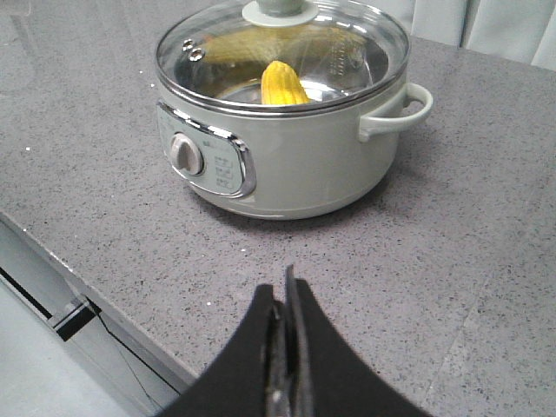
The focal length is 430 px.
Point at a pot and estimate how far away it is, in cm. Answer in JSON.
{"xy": [267, 161], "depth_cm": 35.1}
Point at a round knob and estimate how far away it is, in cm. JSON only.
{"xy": [186, 156], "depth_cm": 37.8}
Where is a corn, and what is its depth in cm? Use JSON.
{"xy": [281, 86], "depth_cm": 43.8}
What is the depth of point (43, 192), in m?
0.476
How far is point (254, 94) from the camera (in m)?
0.495
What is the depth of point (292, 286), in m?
0.110
